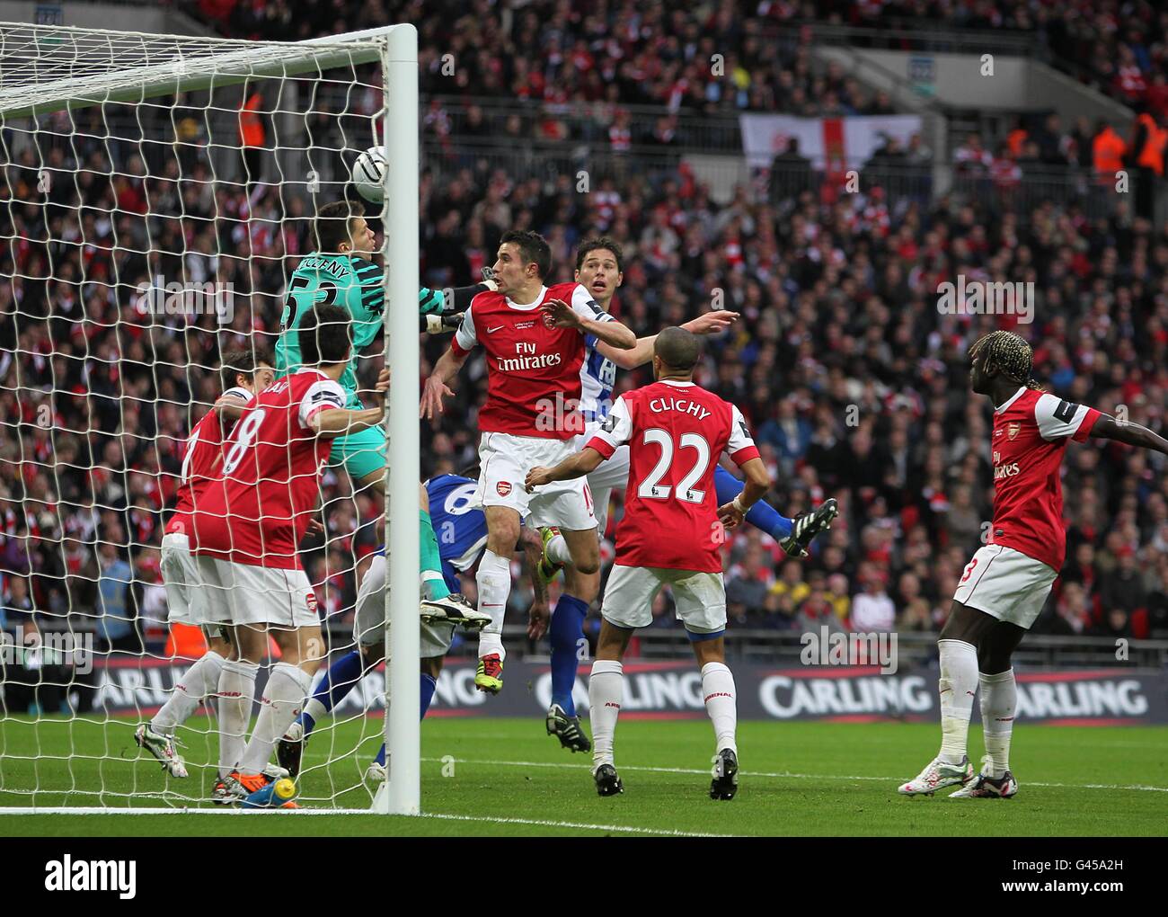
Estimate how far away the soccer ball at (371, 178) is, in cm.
825.0
